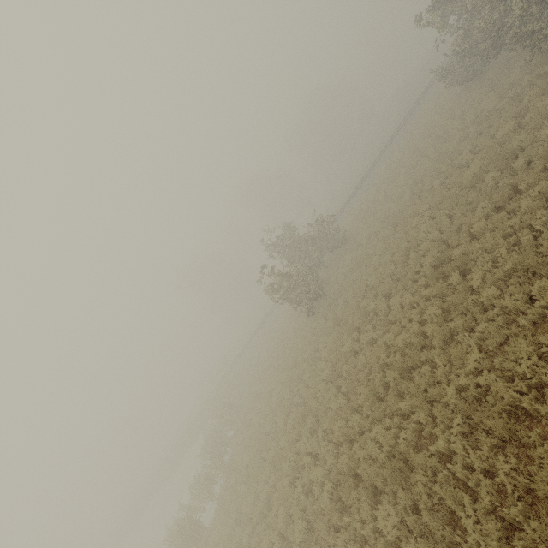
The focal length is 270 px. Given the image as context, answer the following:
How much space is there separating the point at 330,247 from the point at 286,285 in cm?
762

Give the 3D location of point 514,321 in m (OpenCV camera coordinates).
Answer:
(6.74, 1.33, 7.69)

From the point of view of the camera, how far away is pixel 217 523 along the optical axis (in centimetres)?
1577

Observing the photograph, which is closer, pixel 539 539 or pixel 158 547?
pixel 539 539

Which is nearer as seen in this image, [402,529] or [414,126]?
[402,529]

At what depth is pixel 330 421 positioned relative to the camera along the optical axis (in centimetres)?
1138

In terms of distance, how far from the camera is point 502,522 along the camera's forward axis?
5.45m

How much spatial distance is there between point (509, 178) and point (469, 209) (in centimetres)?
168

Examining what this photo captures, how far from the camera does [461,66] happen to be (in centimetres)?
2067

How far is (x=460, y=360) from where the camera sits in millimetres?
8016

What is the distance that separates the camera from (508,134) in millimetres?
12938

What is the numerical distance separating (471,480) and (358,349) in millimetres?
7212

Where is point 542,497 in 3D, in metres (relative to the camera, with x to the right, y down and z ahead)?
(4.84, 4.02, 4.94)

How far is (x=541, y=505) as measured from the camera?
5.22 metres

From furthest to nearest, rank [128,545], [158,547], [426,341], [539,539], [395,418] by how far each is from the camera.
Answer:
[128,545]
[158,547]
[426,341]
[395,418]
[539,539]

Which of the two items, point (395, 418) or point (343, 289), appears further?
point (343, 289)

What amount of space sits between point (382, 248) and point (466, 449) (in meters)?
12.5

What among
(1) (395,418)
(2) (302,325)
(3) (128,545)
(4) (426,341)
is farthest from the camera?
(3) (128,545)

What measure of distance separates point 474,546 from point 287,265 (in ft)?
67.5

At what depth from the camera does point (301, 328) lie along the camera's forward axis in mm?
22719
